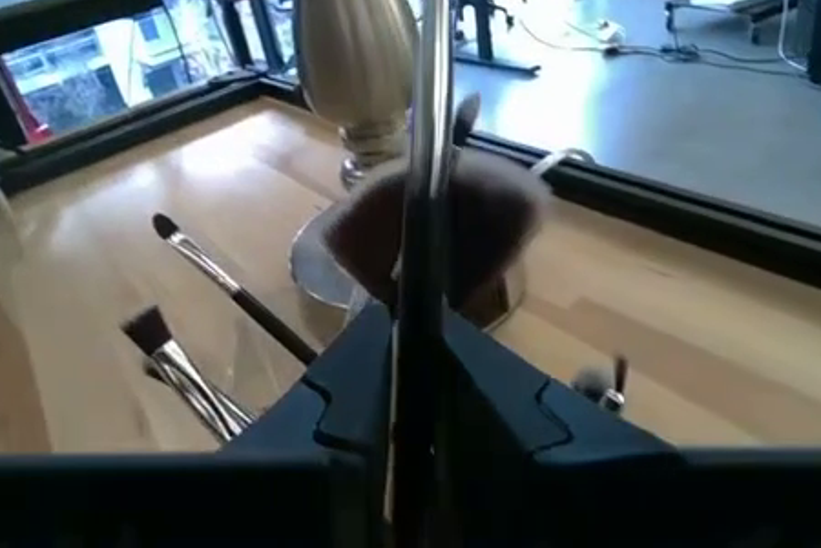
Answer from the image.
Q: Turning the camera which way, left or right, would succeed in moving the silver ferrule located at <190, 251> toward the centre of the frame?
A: left
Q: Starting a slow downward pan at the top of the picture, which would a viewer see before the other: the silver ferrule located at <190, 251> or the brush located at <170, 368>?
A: the silver ferrule
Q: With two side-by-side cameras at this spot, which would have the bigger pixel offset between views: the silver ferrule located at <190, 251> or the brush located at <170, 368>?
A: the brush
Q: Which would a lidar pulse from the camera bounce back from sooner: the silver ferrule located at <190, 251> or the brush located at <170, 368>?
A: the brush
